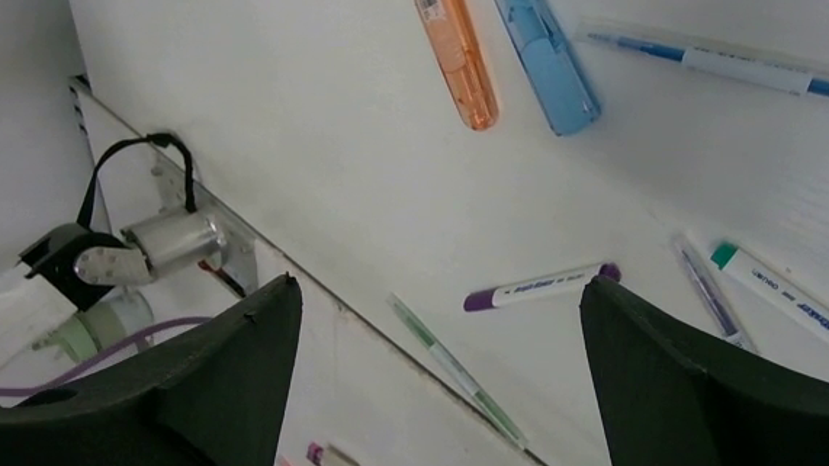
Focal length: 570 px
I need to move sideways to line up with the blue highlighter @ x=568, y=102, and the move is 6.0 centimeters right.
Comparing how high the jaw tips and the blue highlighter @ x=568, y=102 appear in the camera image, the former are lower.
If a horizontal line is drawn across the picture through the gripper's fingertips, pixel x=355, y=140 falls above it.
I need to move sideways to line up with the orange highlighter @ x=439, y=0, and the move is 0.2 centimeters left.
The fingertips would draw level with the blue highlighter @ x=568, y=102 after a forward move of 13.5 centimeters.
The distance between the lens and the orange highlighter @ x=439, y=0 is 30.1 centimeters.
